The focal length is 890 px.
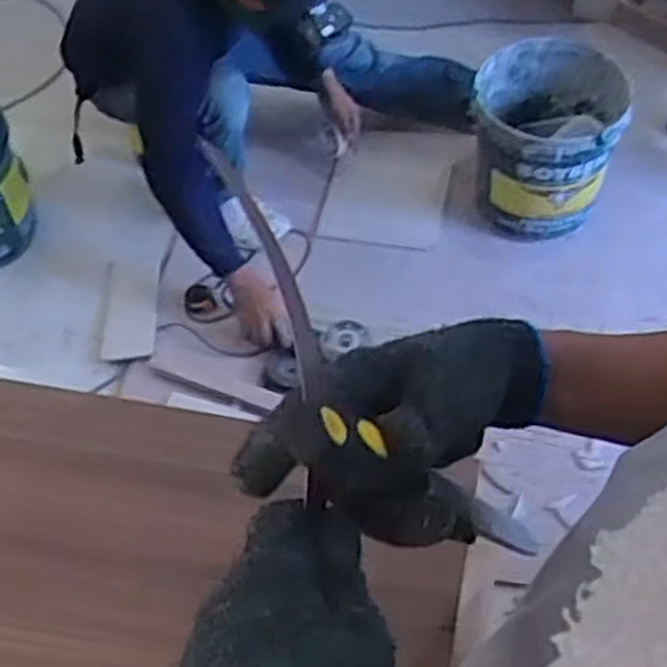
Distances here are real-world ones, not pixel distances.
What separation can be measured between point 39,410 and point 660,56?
5.234 ft

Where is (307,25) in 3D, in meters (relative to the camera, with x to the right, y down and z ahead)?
(-0.038, -0.455, 1.322)

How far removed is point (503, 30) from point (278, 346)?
0.922 meters

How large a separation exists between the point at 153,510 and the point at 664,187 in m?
1.367

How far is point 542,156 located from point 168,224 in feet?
2.328

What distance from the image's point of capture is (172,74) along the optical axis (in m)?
1.498

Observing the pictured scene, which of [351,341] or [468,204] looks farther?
[468,204]

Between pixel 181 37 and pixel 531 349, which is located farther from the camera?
pixel 181 37

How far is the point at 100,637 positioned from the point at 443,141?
146.0 cm

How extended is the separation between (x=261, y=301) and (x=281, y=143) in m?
0.412

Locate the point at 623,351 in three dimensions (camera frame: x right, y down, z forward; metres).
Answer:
(0.156, 0.010, 0.481)

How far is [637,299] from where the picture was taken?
5.635 feet

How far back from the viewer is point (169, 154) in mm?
1597

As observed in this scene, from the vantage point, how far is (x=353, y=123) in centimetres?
184.0

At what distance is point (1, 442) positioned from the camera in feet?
2.422

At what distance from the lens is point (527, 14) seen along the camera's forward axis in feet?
6.881

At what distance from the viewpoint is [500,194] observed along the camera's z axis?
1.685m

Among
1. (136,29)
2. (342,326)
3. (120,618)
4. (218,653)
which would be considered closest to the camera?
(218,653)

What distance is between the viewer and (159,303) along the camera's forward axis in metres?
1.728

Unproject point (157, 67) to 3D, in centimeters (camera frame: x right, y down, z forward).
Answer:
(-29.3, -44.3, 148.9)

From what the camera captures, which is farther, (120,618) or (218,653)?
(120,618)

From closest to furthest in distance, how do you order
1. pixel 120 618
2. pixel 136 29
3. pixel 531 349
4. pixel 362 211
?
pixel 531 349
pixel 120 618
pixel 136 29
pixel 362 211

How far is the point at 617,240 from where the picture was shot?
5.652 feet
